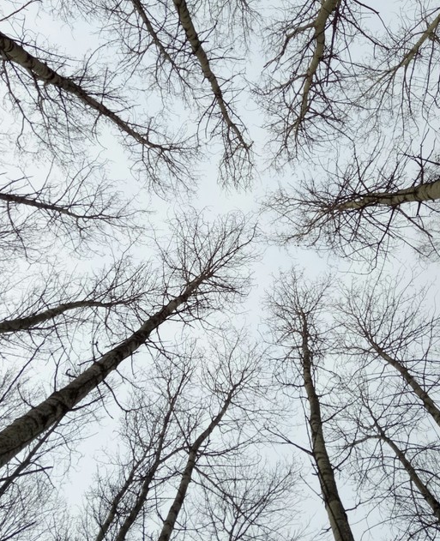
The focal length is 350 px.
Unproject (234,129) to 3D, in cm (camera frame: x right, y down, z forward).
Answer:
(26, -248, 606)

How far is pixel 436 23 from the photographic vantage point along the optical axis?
4347mm

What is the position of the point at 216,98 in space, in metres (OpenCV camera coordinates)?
(-0.05, -2.71, 5.41)

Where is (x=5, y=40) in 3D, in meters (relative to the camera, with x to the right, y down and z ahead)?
(-2.24, -2.40, 3.57)

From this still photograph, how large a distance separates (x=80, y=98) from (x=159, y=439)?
5528 mm

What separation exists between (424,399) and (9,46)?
7009mm

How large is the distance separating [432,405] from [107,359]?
4.75 metres

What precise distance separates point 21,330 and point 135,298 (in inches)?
72.5

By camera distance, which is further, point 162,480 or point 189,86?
point 189,86

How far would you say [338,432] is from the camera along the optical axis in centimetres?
533

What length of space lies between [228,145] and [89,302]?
374 cm

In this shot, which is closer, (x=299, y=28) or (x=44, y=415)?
(x=44, y=415)

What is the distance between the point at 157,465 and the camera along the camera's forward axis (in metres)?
5.61

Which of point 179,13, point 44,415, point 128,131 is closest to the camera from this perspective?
point 44,415

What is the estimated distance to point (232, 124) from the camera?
593cm

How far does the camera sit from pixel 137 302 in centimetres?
604

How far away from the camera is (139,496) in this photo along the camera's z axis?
4.75 metres

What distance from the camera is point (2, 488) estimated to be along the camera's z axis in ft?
14.3

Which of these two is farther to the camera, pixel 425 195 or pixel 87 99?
pixel 87 99

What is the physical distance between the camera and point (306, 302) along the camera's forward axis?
24.3ft

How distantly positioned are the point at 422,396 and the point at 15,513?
7447 millimetres

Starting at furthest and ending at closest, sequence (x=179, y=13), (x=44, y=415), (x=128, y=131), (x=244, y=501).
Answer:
(x=244, y=501)
(x=128, y=131)
(x=179, y=13)
(x=44, y=415)

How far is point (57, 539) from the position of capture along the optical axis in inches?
143
